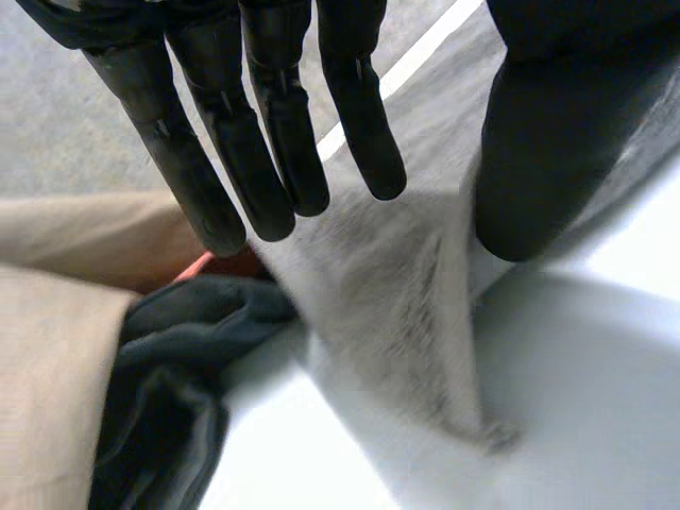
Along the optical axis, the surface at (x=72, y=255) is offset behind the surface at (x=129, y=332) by 3.1 centimetres.
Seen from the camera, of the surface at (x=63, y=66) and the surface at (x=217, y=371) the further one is the surface at (x=63, y=66).
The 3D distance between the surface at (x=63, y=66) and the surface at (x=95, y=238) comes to 42.6 centimetres.
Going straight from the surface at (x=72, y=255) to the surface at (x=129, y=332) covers 6.5 centimetres.
